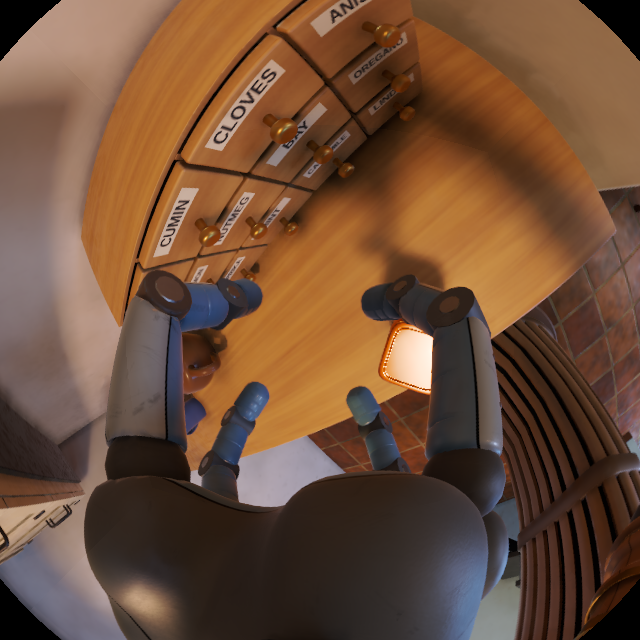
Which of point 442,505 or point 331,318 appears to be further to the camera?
point 331,318

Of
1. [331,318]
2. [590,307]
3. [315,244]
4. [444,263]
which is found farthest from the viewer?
[590,307]

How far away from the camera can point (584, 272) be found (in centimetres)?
72.6

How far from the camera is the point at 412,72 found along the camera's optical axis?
0.166m

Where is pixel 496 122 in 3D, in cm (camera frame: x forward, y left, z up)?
(19.5, -23.6, 26.5)

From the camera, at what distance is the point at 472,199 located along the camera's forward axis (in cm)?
25.5

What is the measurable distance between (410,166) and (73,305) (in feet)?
2.258

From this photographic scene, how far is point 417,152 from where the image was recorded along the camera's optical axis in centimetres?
26.0

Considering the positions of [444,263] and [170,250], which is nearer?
[170,250]

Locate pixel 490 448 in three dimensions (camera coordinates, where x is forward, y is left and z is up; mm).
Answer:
(44, -41, -31)

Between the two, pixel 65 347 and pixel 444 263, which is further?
pixel 65 347

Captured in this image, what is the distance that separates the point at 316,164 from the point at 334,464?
2.121m

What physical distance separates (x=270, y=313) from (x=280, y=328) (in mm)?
33

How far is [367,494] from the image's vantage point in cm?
2.7

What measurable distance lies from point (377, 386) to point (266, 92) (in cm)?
42.1

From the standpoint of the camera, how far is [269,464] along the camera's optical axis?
1485 mm

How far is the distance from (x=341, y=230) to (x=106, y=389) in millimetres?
1159

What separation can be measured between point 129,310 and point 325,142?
27.0 cm

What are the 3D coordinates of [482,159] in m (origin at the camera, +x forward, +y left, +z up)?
(0.227, -0.213, 0.210)

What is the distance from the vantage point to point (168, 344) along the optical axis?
6.5cm

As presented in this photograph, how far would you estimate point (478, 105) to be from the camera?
19.5 centimetres

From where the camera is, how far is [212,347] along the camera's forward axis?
0.543 metres

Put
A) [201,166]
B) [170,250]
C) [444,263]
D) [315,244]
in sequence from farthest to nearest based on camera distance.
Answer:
[315,244], [444,263], [170,250], [201,166]
